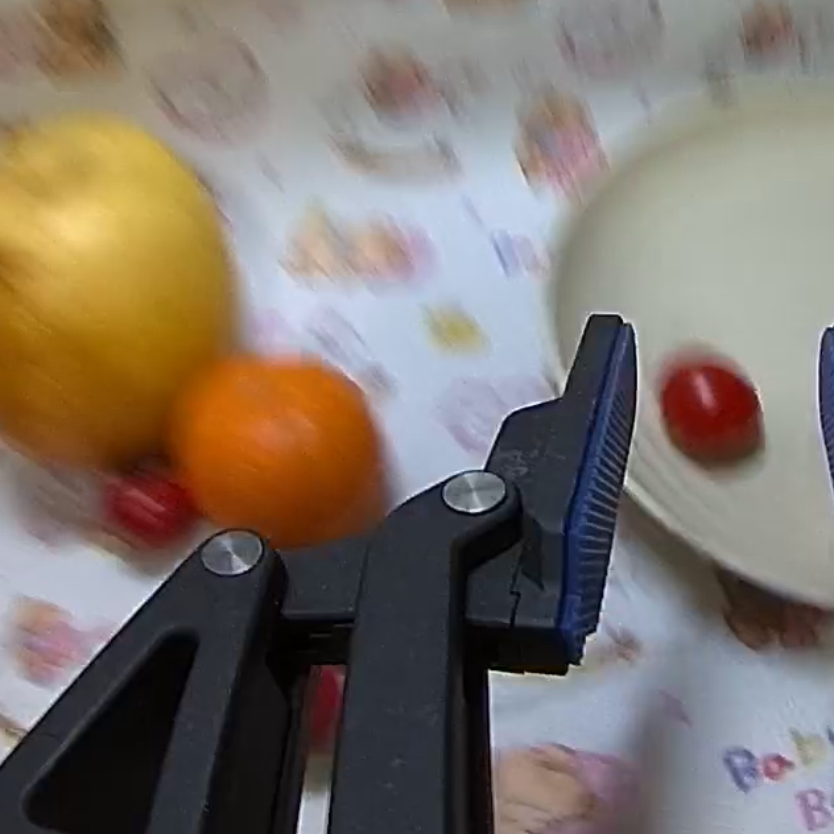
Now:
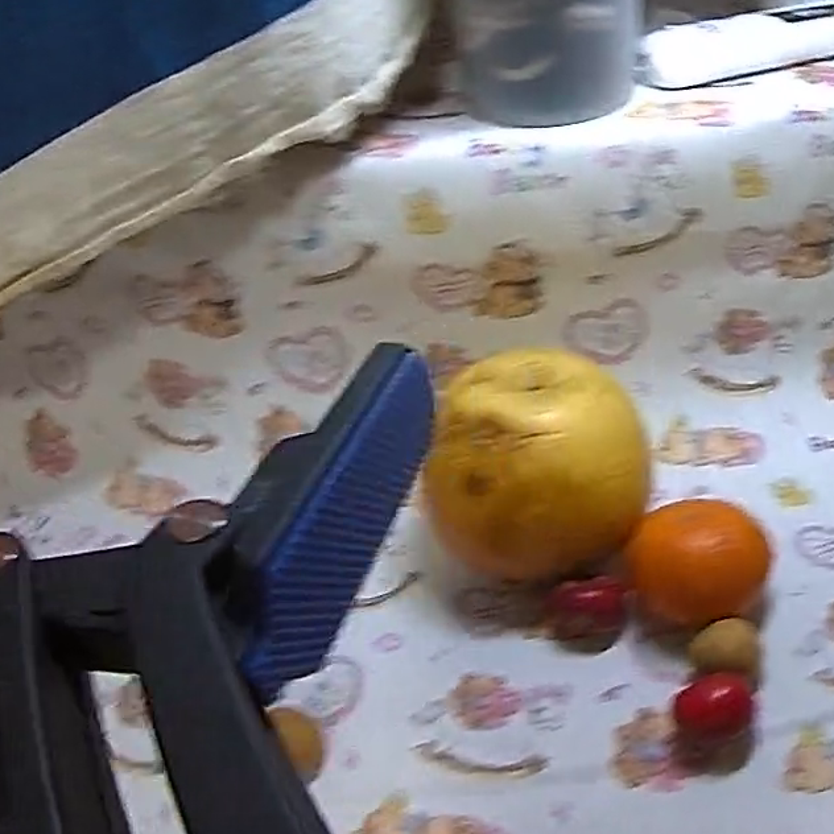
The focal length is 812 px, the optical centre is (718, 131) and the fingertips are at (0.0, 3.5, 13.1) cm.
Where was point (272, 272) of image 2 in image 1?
out of view
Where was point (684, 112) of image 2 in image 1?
out of view
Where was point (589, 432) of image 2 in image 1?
[114, 264]
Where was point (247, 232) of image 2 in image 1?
out of view
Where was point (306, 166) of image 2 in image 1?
out of view
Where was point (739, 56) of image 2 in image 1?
out of view
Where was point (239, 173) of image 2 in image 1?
out of view
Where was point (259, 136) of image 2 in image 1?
out of view
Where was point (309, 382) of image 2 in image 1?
out of view
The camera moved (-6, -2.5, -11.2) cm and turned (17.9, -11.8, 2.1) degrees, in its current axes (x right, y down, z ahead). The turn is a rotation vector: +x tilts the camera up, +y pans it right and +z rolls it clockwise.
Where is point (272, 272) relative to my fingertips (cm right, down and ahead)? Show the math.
Same point in image 1: out of view, so can't triangulate
Depth ≈ 28.9 cm
Right of the camera ≈ -18.0 cm
Down from the camera ≈ 5.7 cm
From the fingertips = (right, down, depth) − fingertips = (-18.0, 5.7, 28.9) − (0.0, 3.5, 13.1) = (-18.0, 2.2, 15.8) cm
Between the fingers? no
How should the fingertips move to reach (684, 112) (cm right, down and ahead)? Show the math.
Same point in image 1: out of view, so can't triangulate
Depth ≈ 33.7 cm
Right of the camera = (x − centre x) × depth ÷ focal length = (684 − 718) × 33.7 ÷ 812 = -1.4 cm
Down from the camera = (y − centre y) × depth ÷ focal length = (112 − 131) × 33.7 ÷ 812 = -0.8 cm
From the fingertips = (right, down, depth) − fingertips = (-1.4, -0.8, 33.7) − (0.0, 3.5, 13.1) = (-1.4, -4.3, 20.6) cm
Between the fingers? no
